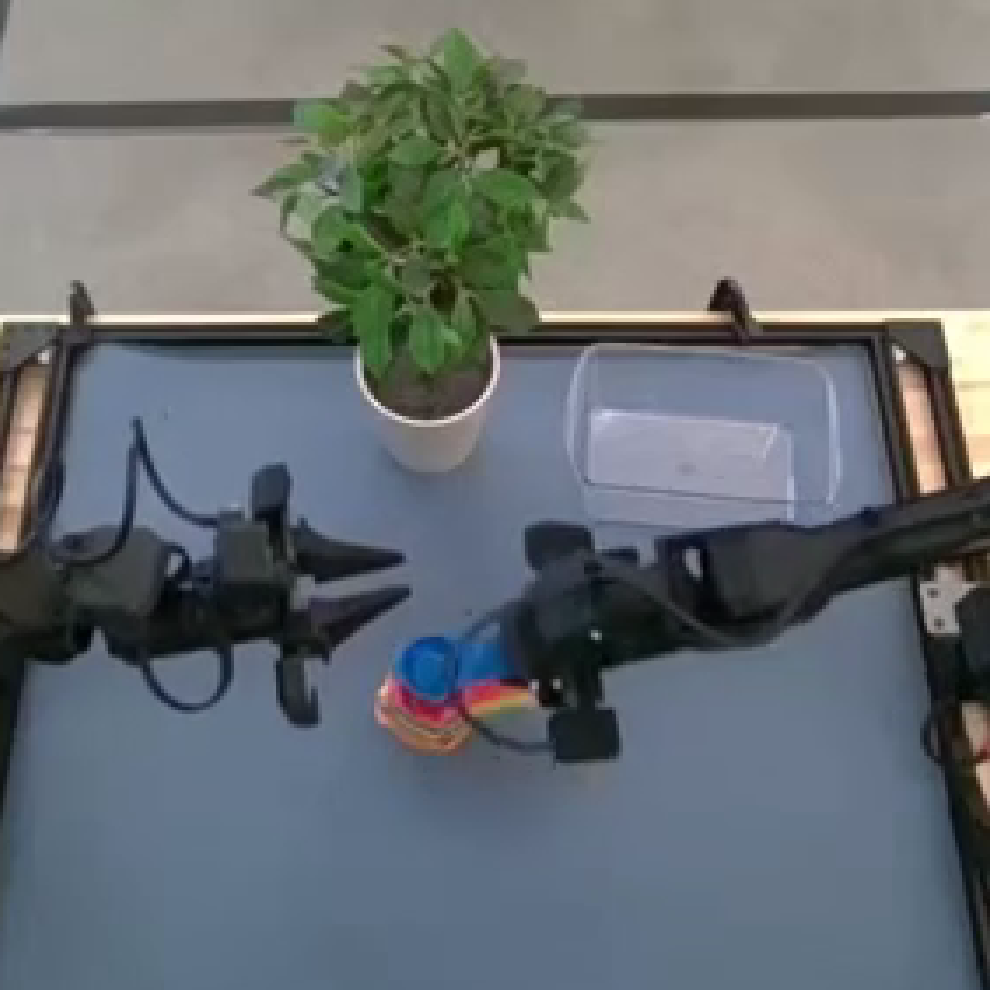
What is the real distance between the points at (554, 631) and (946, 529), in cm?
26.4
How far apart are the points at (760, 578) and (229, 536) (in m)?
0.347
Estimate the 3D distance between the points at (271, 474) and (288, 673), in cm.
15.3
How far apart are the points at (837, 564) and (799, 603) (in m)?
0.035
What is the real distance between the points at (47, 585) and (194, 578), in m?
0.102
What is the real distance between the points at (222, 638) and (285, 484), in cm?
11.8
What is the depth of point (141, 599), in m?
0.709
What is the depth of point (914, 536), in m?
0.694
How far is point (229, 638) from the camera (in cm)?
77.9
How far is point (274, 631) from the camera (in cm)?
78.1
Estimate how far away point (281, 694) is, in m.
0.733
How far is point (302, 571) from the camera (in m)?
0.816
